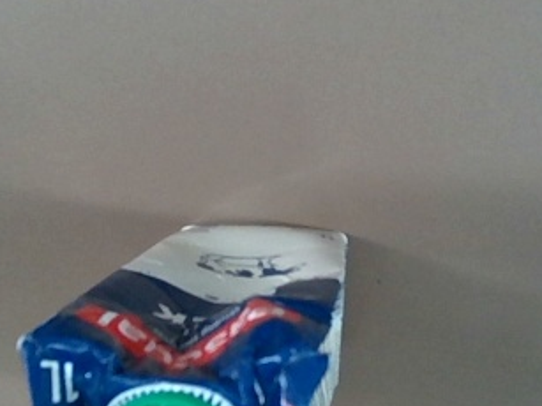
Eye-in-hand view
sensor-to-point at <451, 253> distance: 302 millimeters
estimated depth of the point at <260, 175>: 299 millimeters
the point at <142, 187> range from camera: 303 millimeters
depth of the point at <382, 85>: 288 millimeters
